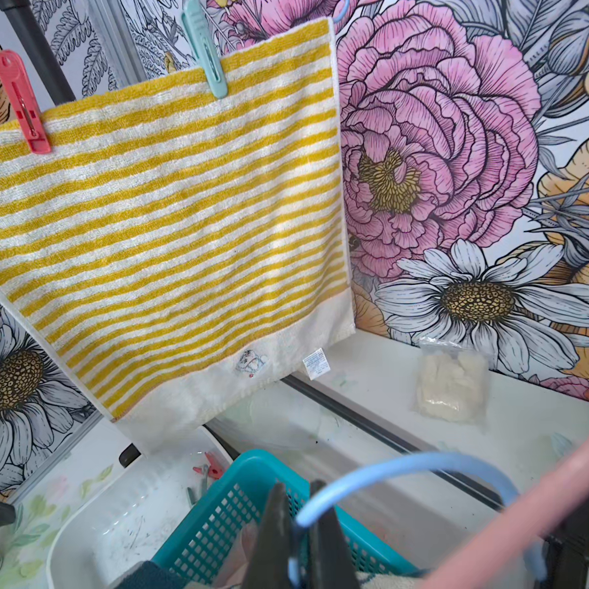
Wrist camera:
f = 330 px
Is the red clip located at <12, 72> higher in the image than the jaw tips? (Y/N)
Y
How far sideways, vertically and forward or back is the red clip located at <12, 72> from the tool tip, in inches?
left by 7.2 inches; up by 4.7 inches; forward by 7.3 inches
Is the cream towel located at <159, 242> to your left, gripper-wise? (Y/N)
Y
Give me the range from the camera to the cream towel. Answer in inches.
12.1 inches
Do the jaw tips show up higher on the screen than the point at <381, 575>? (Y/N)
Y
